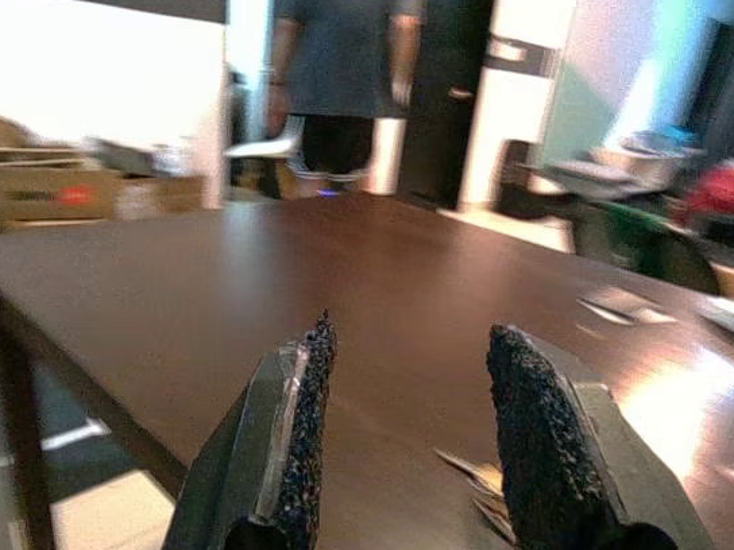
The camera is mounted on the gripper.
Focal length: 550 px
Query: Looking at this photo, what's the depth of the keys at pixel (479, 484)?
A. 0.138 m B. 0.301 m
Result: B
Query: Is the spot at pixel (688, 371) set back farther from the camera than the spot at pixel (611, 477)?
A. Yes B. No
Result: A
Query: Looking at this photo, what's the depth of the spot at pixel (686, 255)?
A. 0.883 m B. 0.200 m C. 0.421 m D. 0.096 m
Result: A
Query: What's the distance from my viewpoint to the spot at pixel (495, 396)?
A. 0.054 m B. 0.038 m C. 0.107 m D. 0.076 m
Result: C
